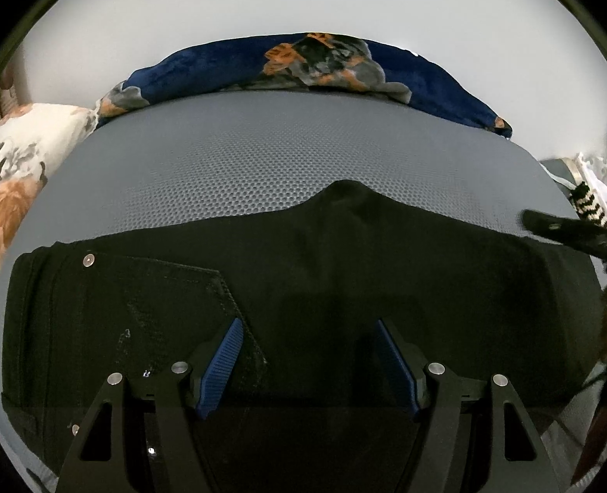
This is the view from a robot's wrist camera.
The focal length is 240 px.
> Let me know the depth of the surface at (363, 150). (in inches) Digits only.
10.3
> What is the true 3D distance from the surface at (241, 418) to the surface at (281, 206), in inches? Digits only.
6.0
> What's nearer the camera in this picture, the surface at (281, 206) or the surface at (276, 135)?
surface at (281, 206)
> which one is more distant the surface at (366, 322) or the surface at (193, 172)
surface at (193, 172)
